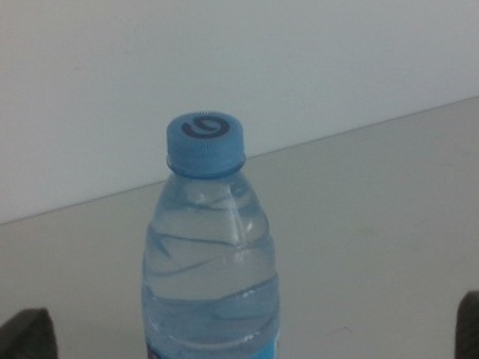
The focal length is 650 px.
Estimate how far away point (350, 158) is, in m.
0.610
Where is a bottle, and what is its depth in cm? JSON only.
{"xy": [209, 296], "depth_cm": 29.7}
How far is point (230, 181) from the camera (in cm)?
28.8
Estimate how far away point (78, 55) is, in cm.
47.3
